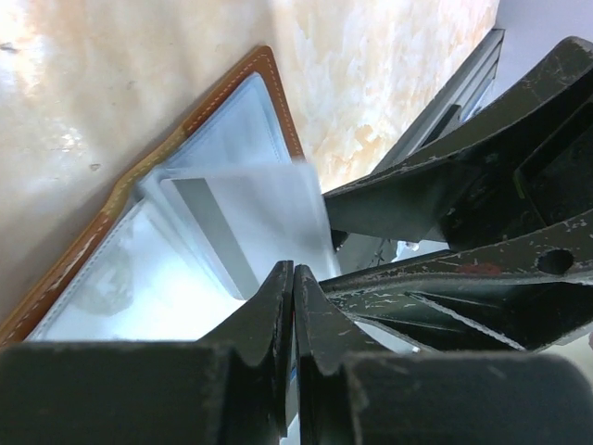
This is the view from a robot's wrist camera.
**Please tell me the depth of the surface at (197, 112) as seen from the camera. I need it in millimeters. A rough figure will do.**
153mm

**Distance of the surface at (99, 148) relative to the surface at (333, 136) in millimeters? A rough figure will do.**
158mm

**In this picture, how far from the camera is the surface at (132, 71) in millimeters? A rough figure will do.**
127mm

